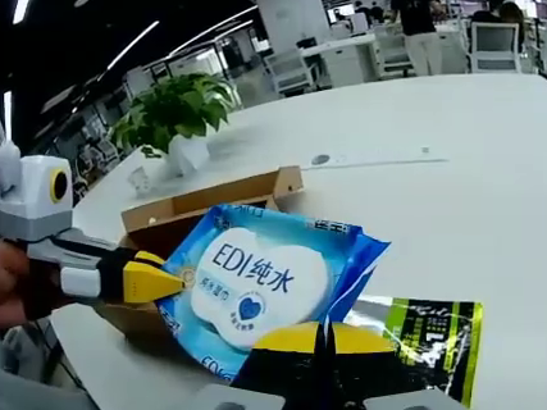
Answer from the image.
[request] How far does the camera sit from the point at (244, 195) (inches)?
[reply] About 20.2 in.
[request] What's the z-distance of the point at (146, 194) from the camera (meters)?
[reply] About 0.849 m.
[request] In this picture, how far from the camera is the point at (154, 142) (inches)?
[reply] About 27.7 in.
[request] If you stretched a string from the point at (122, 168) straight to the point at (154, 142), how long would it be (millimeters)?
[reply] About 977 mm.
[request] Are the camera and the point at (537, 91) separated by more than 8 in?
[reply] Yep.
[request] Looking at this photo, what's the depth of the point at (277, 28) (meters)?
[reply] About 4.651 m.
